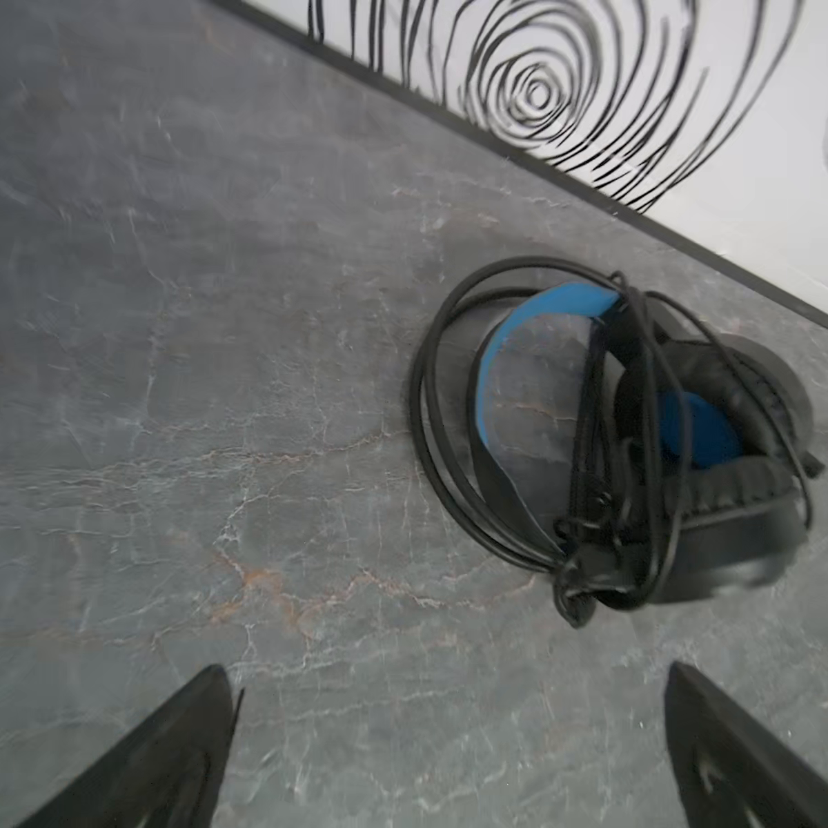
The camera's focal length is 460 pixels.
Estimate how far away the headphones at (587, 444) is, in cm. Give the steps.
Actual size ≈ 20.5 cm
Endpoints: (416, 355), (794, 552)
Apparent size = √((794 - 416)² + (552 - 355)²) = 426 px
Depth = focal length · actual size / apparent size = 460 · 20.5 / 426 = 22.1 cm
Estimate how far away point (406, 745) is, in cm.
21.6
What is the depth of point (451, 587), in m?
0.243
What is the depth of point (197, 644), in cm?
19.1
